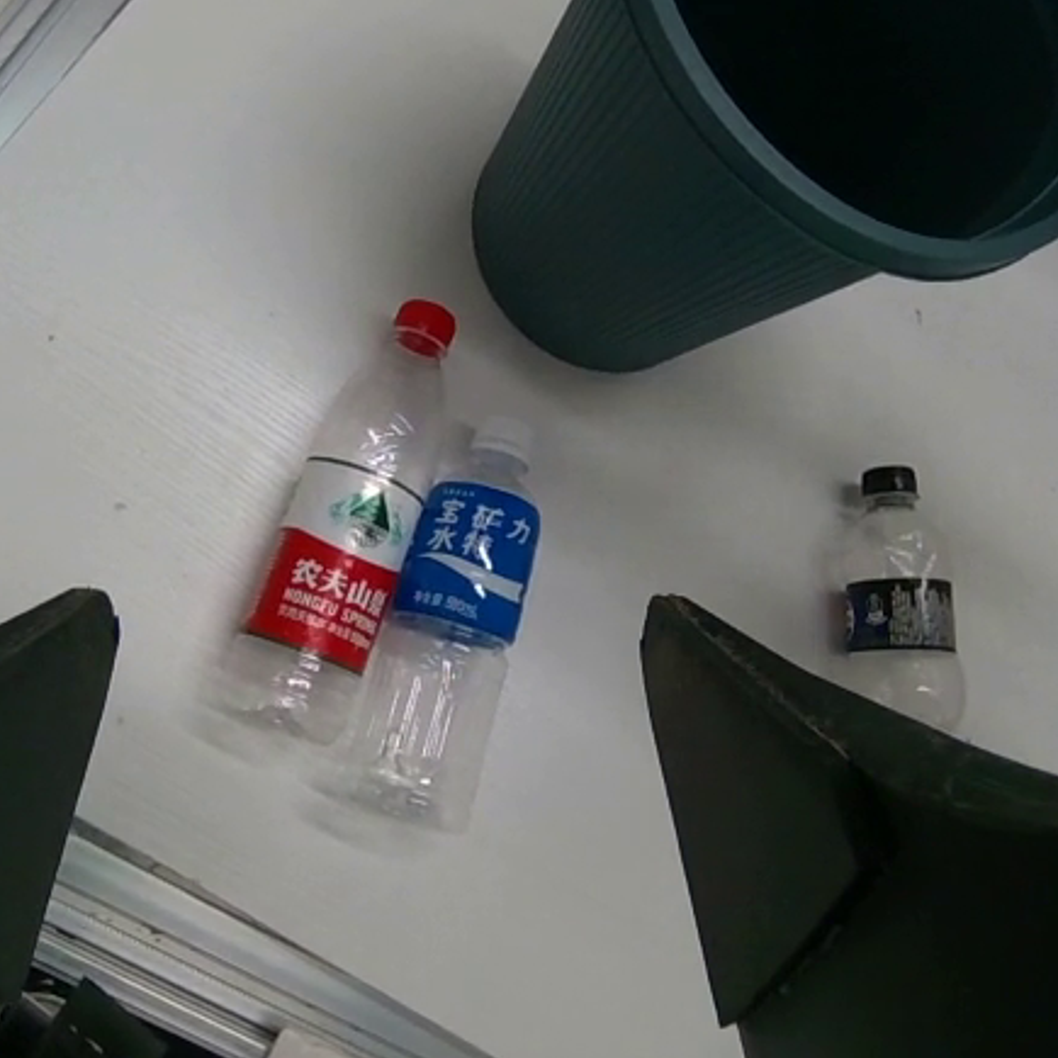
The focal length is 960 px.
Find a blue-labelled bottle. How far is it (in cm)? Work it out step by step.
Position in the image: (412, 752)
Opposite edges: (394, 815), (524, 425)
Size in the image = √((524 - 394)² + (815 - 425)²) = 411 px
Physical size ≈ 21.2 cm
Distance = focal length × physical size / size in the image = 960 × 21.2 / 411 = 49.5 cm
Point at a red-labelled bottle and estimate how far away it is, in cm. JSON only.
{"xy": [297, 655], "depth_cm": 43.0}
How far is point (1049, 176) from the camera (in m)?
0.365
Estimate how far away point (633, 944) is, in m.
0.513
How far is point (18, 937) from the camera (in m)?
0.116
